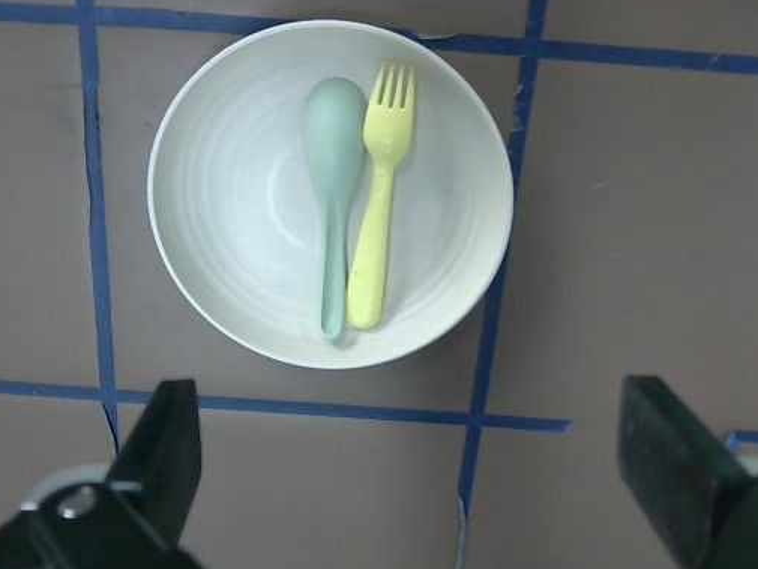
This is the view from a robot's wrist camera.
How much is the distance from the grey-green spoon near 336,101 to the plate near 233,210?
around 8.9 cm
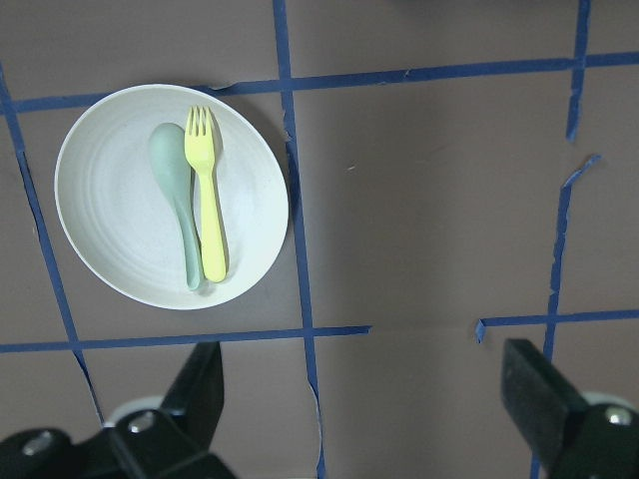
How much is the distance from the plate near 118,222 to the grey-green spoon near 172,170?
around 7.8 cm
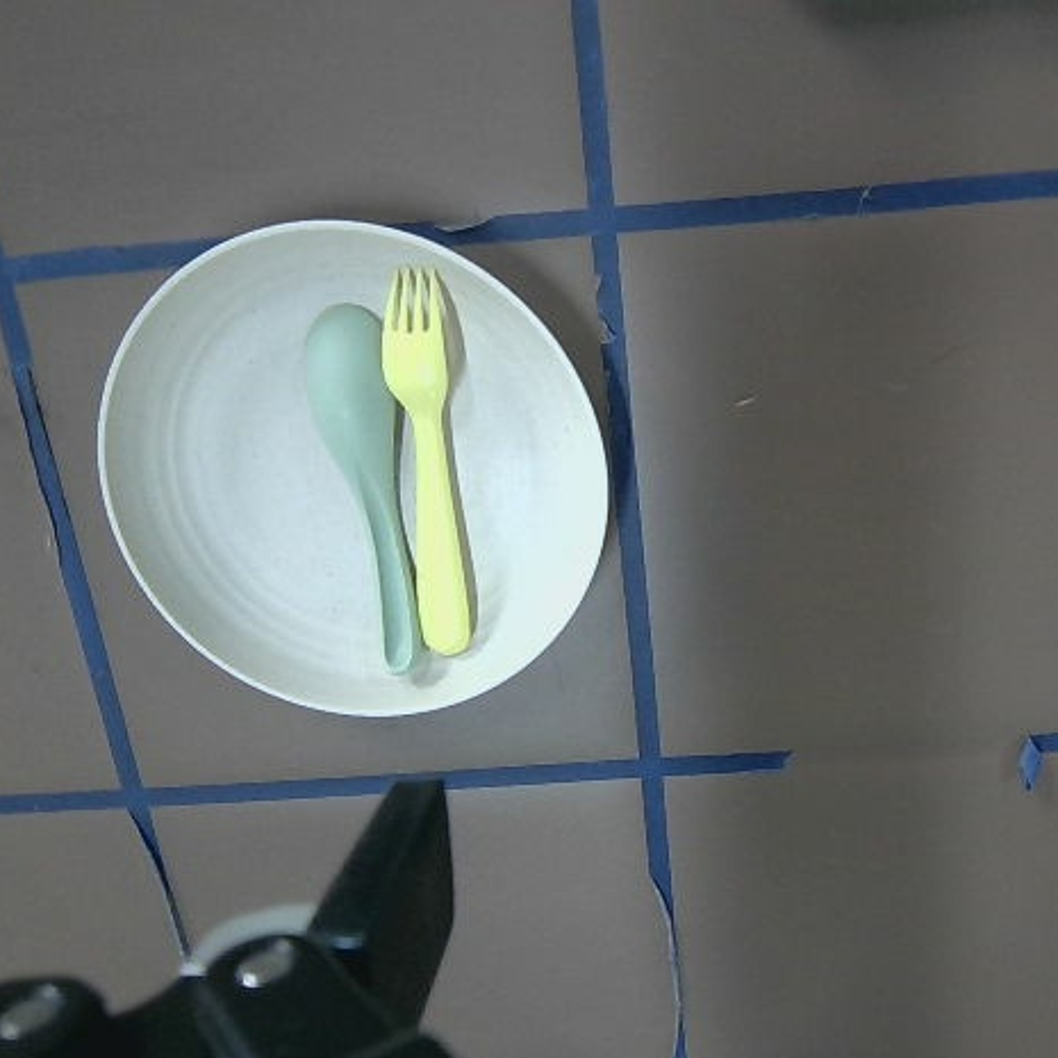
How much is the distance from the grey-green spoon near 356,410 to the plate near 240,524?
around 7.7 cm
